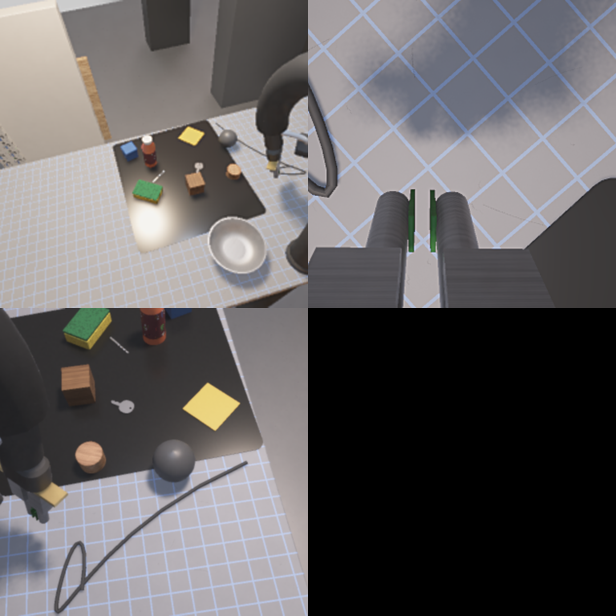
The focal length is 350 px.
> From the camera, how far is the surface at column 375, row 94, in centimeters? Answer in a sentence.
The camera's distance to the surface at column 375, row 94 comes out to 18.9 centimeters.
> From the camera, how far is the surface at column 411, row 72, in centimeters? Answer in a sentence.
The camera's distance to the surface at column 411, row 72 comes out to 19.0 centimeters.
> From the camera, how far is the surface at column 540, row 97, in centimeters? Answer in a sentence.
The camera's distance to the surface at column 540, row 97 comes out to 19.8 centimeters.
